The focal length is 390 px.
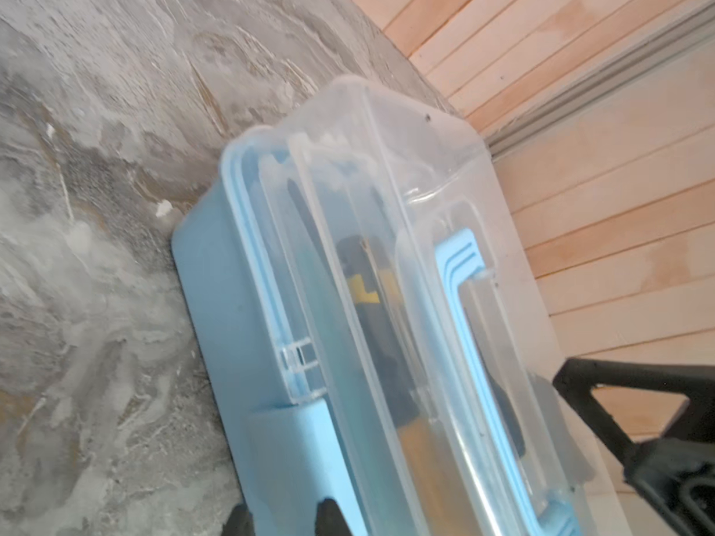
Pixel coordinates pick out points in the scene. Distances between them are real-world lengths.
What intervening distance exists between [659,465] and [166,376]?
0.194 m

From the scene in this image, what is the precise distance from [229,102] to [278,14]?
143 mm

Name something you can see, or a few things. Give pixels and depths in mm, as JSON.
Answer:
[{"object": "blue latch", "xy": [290, 459], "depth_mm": 131}]

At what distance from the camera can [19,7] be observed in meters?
0.180

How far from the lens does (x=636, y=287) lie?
691mm

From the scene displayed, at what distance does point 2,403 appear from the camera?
4.89 inches

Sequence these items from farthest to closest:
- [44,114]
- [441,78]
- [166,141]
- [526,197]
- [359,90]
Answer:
[526,197]
[441,78]
[166,141]
[44,114]
[359,90]

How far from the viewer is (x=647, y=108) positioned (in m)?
0.738

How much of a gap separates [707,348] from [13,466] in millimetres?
788

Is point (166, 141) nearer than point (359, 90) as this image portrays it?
No

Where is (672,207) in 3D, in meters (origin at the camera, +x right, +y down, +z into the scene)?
(0.457, -0.079, 0.691)

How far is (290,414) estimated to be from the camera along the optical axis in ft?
0.421

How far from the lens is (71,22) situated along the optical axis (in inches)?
7.91

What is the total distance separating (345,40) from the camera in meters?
0.472

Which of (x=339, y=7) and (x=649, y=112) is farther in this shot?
(x=649, y=112)

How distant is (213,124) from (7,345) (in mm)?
181

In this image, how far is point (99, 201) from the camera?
7.10 inches

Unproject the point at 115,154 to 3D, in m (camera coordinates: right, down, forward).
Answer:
(-0.131, -0.058, 0.196)
